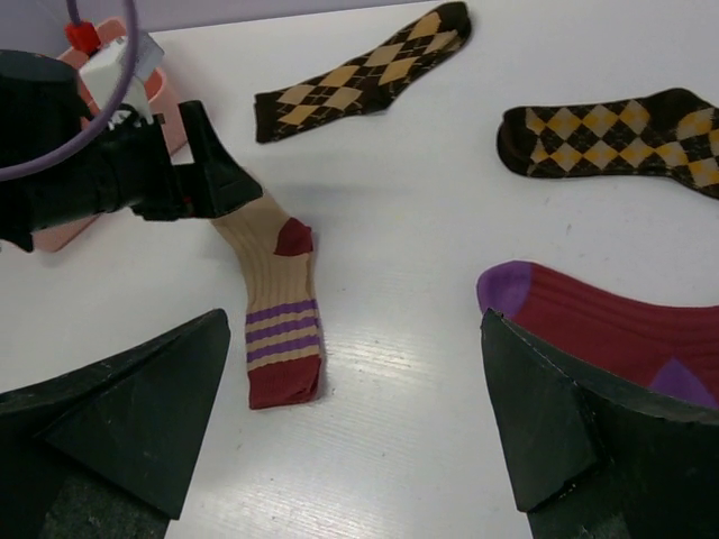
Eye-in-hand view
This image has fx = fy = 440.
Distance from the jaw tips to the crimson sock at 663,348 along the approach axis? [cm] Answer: 9
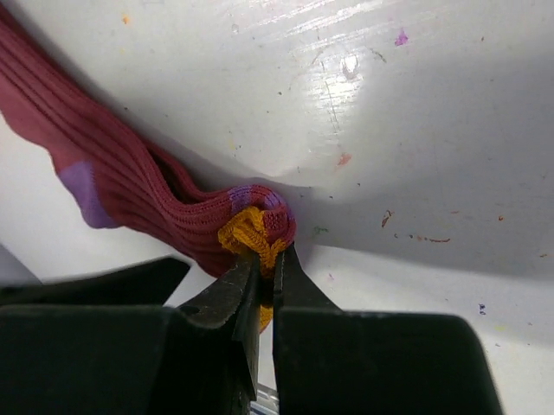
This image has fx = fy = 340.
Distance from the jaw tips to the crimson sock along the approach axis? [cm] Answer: 4
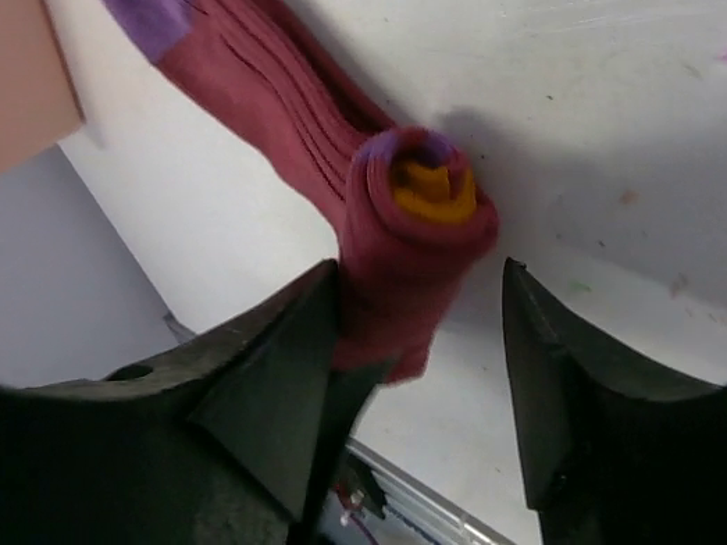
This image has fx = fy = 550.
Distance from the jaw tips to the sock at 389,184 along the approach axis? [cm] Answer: 1
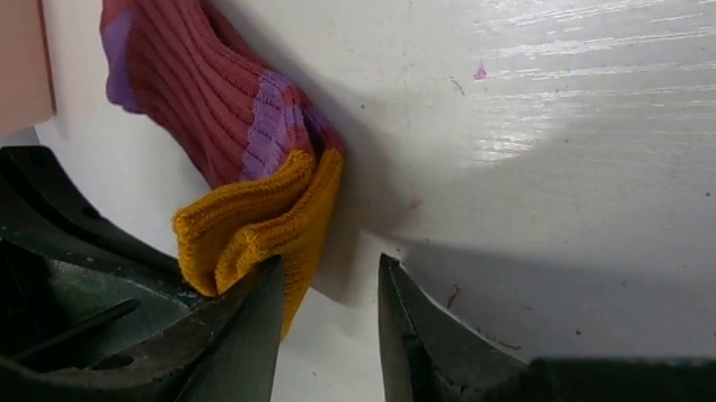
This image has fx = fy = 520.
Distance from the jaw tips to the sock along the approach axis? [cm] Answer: 4
